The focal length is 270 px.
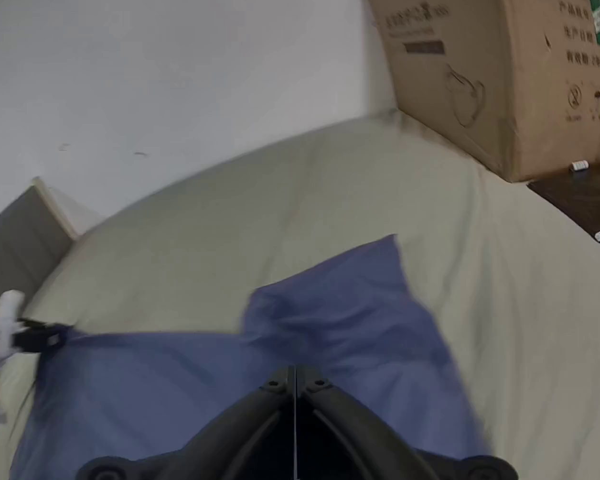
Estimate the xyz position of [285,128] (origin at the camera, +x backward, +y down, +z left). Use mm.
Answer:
(-878, -379, 46)

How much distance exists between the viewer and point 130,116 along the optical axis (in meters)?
0.799

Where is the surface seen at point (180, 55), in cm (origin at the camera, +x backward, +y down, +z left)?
(-70.1, -61.0, 38.3)

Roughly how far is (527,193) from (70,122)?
4.565 ft

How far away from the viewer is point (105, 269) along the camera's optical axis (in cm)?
57.0

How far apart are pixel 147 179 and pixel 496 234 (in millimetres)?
1098

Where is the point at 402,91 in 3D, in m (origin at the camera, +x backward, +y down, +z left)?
(-0.724, -0.460, -0.318)

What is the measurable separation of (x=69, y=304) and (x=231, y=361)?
21.87 inches

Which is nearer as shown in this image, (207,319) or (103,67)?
(207,319)

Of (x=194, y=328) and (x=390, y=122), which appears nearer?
(x=194, y=328)

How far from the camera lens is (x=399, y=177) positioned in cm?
45.0

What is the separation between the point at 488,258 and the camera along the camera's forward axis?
0.845ft

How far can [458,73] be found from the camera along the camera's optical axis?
1.298 feet

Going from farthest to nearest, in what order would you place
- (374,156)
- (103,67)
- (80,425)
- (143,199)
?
(143,199)
(103,67)
(374,156)
(80,425)

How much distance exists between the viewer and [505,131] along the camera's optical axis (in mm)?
327

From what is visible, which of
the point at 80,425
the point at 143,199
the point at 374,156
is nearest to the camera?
the point at 80,425

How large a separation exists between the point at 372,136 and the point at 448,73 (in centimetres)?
25.8

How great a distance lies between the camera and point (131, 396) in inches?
9.94

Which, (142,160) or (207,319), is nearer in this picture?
(207,319)

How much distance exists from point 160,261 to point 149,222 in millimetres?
284

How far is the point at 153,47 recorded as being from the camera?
26.32 inches

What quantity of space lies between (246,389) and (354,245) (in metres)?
0.217

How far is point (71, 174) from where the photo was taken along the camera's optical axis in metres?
0.887
